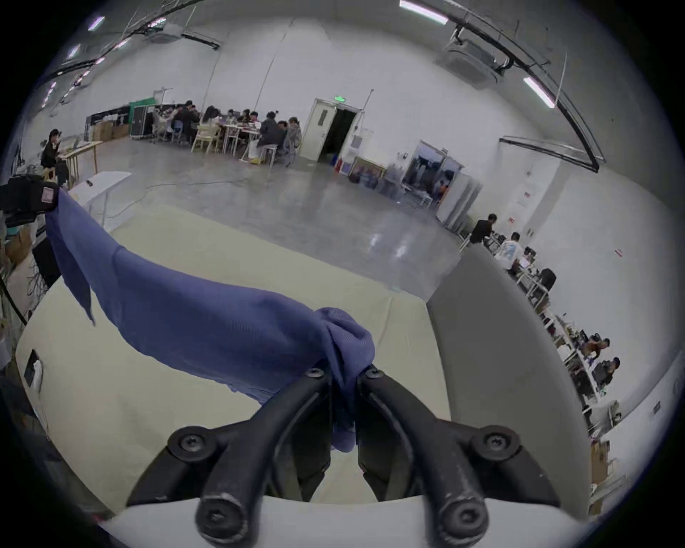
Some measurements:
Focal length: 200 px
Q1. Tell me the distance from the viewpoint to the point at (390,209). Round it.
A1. 4.7 m.

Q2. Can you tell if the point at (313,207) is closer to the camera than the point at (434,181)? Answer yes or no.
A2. Yes.

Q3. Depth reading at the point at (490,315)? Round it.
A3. 0.7 m.

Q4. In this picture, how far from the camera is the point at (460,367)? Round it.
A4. 0.7 m.

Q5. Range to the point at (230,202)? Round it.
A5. 2.2 m.

